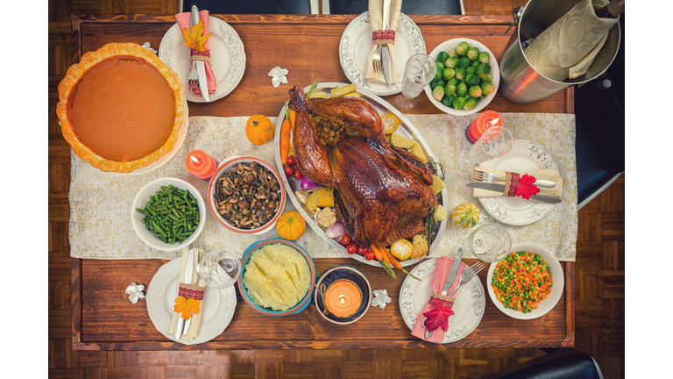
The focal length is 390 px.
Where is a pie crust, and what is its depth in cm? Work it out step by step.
Pixel: (72, 93)
Edges: (84, 160), (152, 52)
Size in the image = sqrt((152 - 84)**2 + (160 - 52)**2) = 128 px
Real size ~ 27.0 cm
Depth = focal length * real size / size in the image = 390 * 27.0 / 128 = 82.3 cm
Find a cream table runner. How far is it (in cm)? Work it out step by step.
Pixel: (223, 134)
Edges: (73, 208), (574, 169)
Size in the image = sqrt((574 - 73)**2 + (208 - 169)**2) = 503 px
Real size ~ 129.7 cm
Depth = focal length * real size / size in the image = 390 * 129.7 / 503 = 100.6 cm
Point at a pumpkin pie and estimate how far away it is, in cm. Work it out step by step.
Pixel: (121, 107)
Edges: (79, 63), (166, 153)
Size in the image = sqrt((166 - 79)**2 + (153 - 63)**2) = 125 px
Real size ~ 27.4 cm
Depth = focal length * real size / size in the image = 390 * 27.4 / 125 = 85.5 cm
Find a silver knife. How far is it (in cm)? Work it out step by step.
Pixel: (502, 189)
Edges: (467, 183), (561, 201)
Size in the image = sqrt((561 - 467)**2 + (201 - 183)**2) = 96 px
Real size ~ 23.7 cm
Depth = focal length * real size / size in the image = 390 * 23.7 / 96 = 96.3 cm
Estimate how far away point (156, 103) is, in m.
0.861
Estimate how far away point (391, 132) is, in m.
0.975
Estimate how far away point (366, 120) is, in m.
0.898
